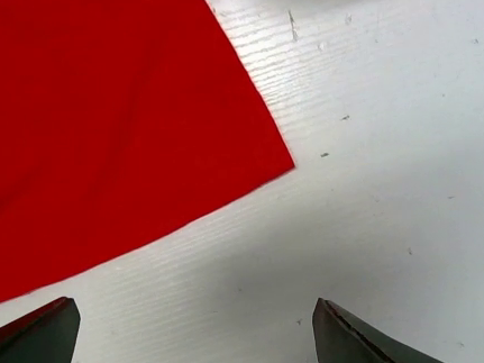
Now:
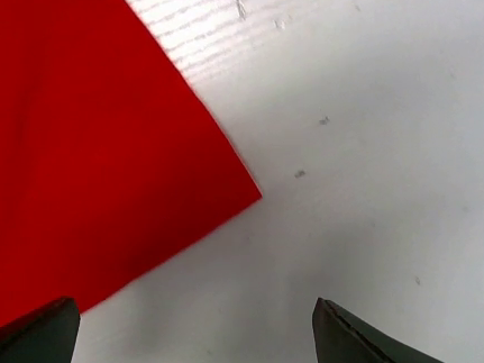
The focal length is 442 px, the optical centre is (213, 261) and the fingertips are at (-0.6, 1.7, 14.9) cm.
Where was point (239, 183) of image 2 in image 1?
[279, 155]
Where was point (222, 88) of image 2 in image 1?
[275, 87]
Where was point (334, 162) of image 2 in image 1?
[351, 148]
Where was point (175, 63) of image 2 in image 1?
[245, 66]
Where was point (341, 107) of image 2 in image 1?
[360, 108]
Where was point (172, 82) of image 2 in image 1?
[240, 78]
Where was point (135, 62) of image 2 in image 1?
[217, 62]
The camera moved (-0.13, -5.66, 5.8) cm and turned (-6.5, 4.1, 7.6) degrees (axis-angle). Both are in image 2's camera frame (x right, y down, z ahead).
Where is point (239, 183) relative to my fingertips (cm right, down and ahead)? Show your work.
Match in image 1: (279, 155)
Lens distortion: small
Corrected for the turn = (279, 155) rotated by (6.5, -4.1, -7.6) degrees = (230, 95)
Disparity in y = 95 - 183 = -88 px
Pixels from centre = 95 - 261 = -166 px
Depth = (focal length * move down - pixels from centre * move ahead) / disparity = (442 * (-5.66) - (-166) * 5.8) / (-88) = (-2501.72 - (-962.8)) / (-88) = -1538.92 / (-88) = 17.5 cm
Right of the camera = (x - centre x) * depth / focal length = (239 - 213) * 17.5 / 442 = 1.0 cm
Down from the camera = (y - centre y) * depth / focal length = (183 - 261) * 17.5 / 442 = -3.1 cm
From the fingertips = (right, down, depth) - fingertips = (1.0, -3.1, 17.5) - (-0.6, 1.7, 14.9) = (1.6, -4.8, 2.6) cm
Is that point where the fingertips would close? no
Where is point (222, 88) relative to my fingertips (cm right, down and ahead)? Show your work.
Match in image 1: (275, 87)
Lens distortion: small
Corrected for the turn = (275, 87) rotated by (6.5, -4.1, -7.6) degrees = (218, 22)
Disparity in y = 22 - 88 = -66 px
Pixels from centre = 22 - 261 = -239 px
Depth = (focal length * move down - pixels from centre * move ahead) / disparity = (442 * (-5.66) - (-239) * 5.8) / (-66) = (-2501.72 - (-1386.2)) / (-66) = -1115.52 / (-66) = 16.9 cm
Right of the camera = (x - centre x) * depth / focal length = (222 - 213) * 16.9 / 442 = 0.3 cm
Down from the camera = (y - centre y) * depth / focal length = (88 - 261) * 16.9 / 442 = -6.6 cm
From the fingertips = (right, down, depth) - fingertips = (0.3, -6.6, 16.9) - (-0.6, 1.7, 14.9) = (0.9, -8.3, 2.0) cm
Is that point where the fingertips would close? no
